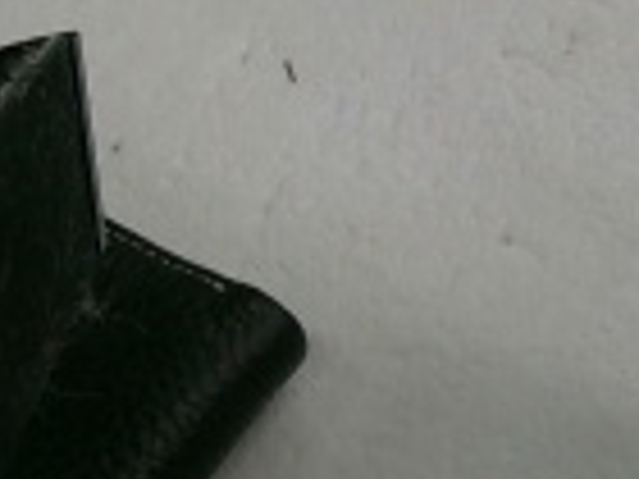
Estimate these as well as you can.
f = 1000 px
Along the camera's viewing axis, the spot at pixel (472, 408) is 13.3 cm out.
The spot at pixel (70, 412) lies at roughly 12.4 cm from the camera.
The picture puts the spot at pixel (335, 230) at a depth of 15.1 cm.
